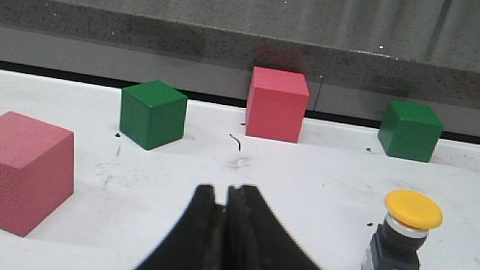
Can you measure the pink cube at x=13, y=164 to the green cube at x=152, y=111? About 6.0 inches.
I'm curious how wide the green cube at x=152, y=111 is. It measures about 2.5 inches.
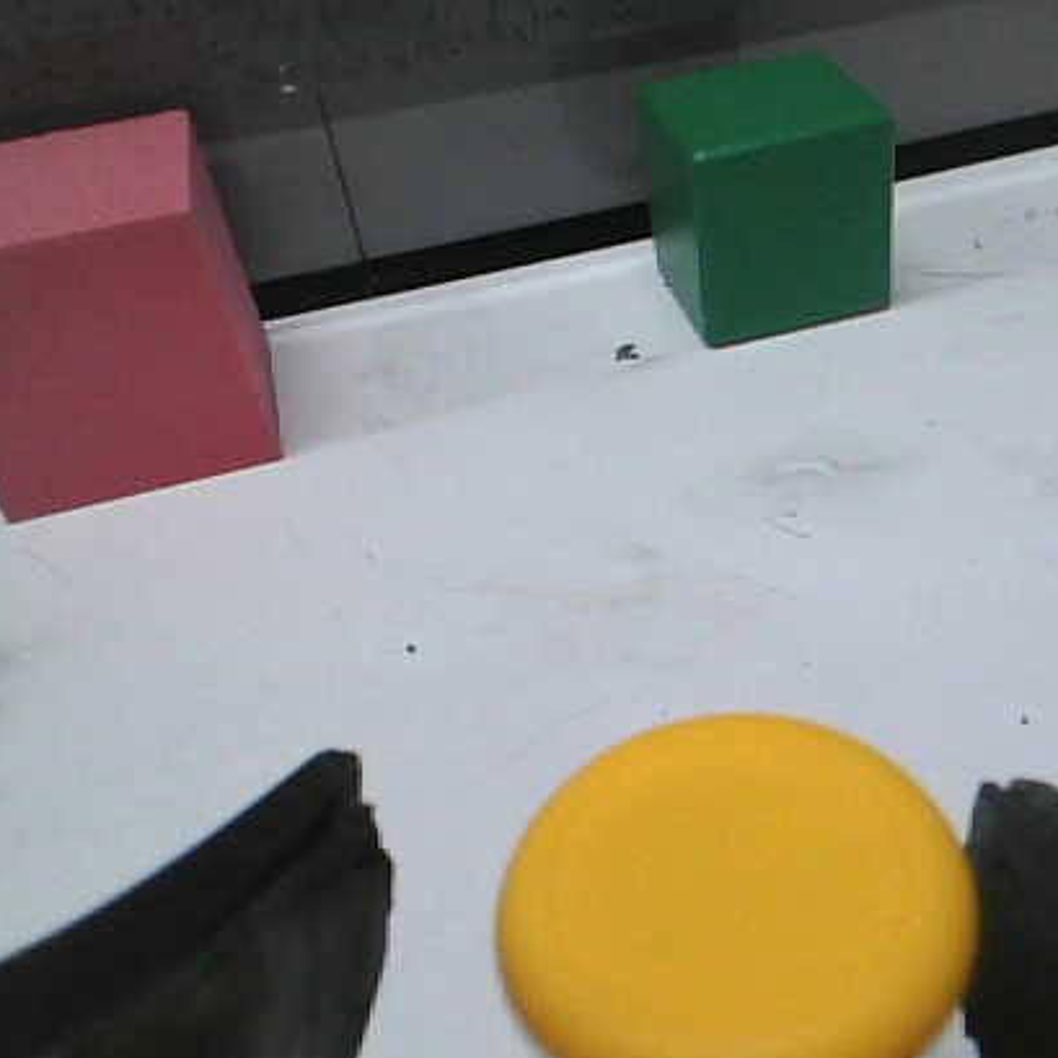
Can you measure the pink cube at x=58, y=272 to the green cube at x=772, y=153? About 5.8 inches.
